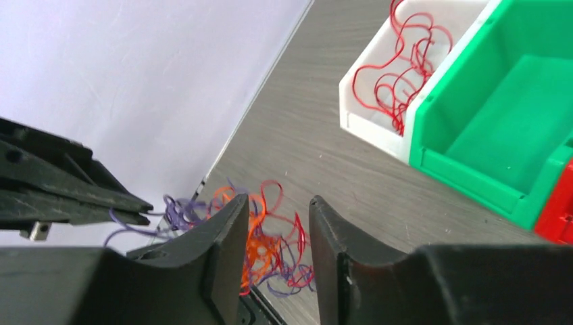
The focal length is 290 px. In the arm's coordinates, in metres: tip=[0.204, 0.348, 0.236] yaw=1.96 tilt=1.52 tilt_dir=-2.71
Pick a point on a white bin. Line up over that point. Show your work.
White bin: at (460, 15)
Going straight down, the gripper lands at: (427, 285)
Offset right in the picture ≈ 0.132 m
Offset up in the picture ≈ 0.245 m
Picture right, in the arm's axes = (cos(yaw), sin(yaw)) = (cos(1.96), sin(1.96)) = (-0.379, 0.925)
Picture up, in the arm's axes = (-sin(yaw), cos(yaw)) = (-0.925, -0.379)
Move = offset right × picture right + offset up × picture up = 0.132 × (-0.379, 0.925) + 0.245 × (-0.925, -0.379) = (-0.277, 0.029) m
New position = tip + move = (0.204, 0.348) + (-0.277, 0.029) = (-0.073, 0.377) m
Length of the move = √((-0.277)² + 0.029²) = 0.279 m
Lined up already (within 0.02 m)? 0.279 ≥ 0.02, so no
